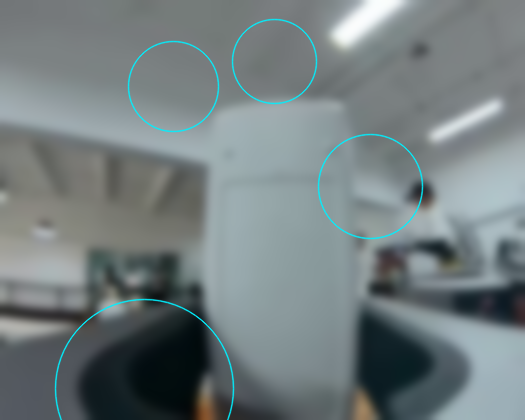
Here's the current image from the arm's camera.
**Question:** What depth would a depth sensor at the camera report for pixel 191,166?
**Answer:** Approx. 185.1 cm

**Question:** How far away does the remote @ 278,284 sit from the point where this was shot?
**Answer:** Approx. 7.7 cm

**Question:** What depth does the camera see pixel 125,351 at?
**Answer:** Approx. 4.8 cm

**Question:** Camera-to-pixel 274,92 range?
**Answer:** Approx. 264.7 cm

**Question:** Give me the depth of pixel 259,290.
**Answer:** Approx. 7.8 cm

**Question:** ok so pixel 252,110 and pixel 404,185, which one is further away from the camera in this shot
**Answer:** Pixel 404,185

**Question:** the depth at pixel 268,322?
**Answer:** Approx. 7.6 cm

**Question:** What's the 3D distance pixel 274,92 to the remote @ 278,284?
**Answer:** Approx. 300.4 cm

